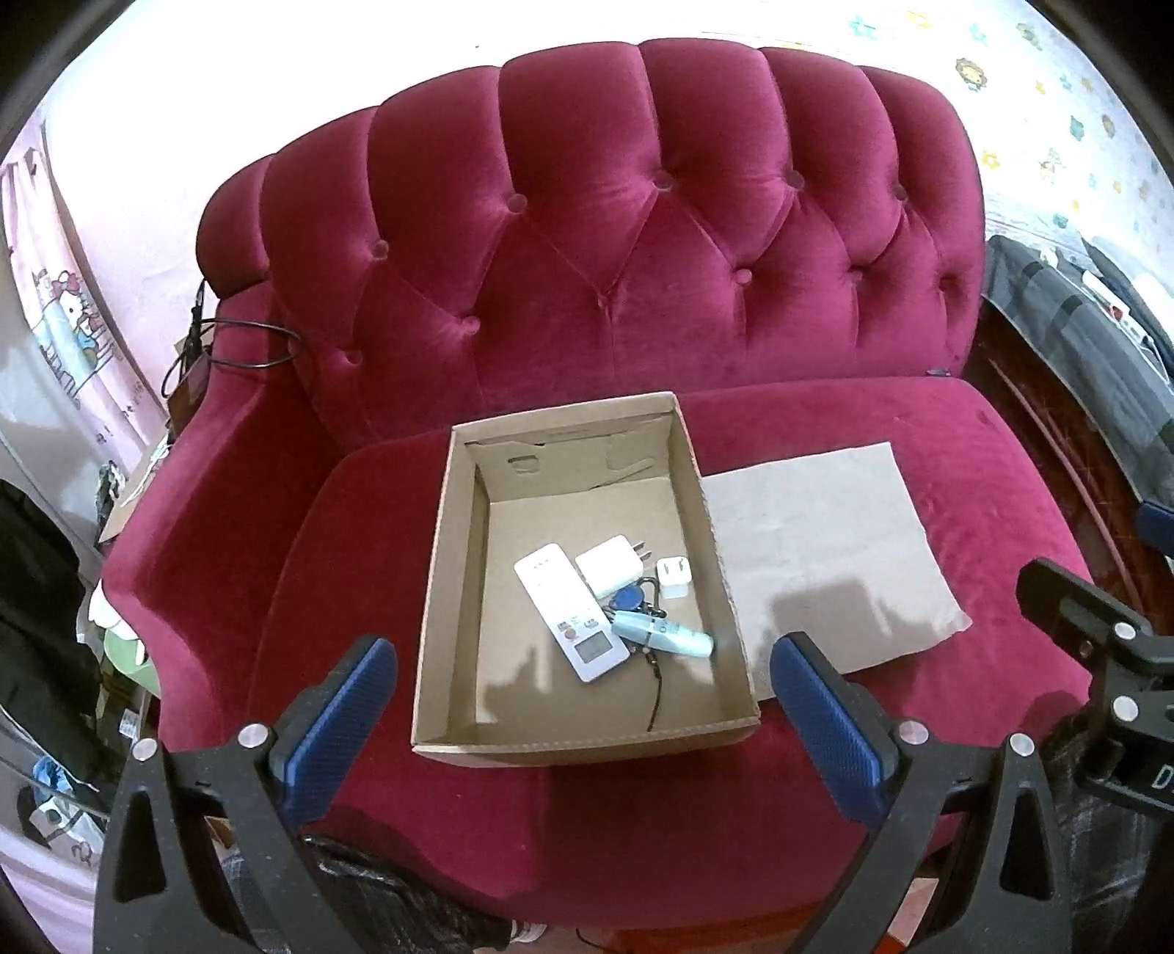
Would the larger white charger turn out too wide for fingers spreading to 9cm? Return a boolean. -> False
Can you tell me if the cardboard box located at column 448, row 588 is right or left of the smaller white plug in this shot? -> left
Express, in the camera's frame, the shift needed to bring the cardboard box located at column 448, row 588 to the location of the pale blue tube located at column 661, row 632: left/right, up/down, forward/back. Answer in centimeters. -> right by 17.1; down by 3.8; forward by 0.9
Measured from the camera's view, what's the offset of the larger white charger located at column 610, row 566 from the cardboard box located at column 448, row 588 in left/right, up/down and forward/back? Answer in centimeters. -> right by 13.2; up by 1.1; forward by 5.9
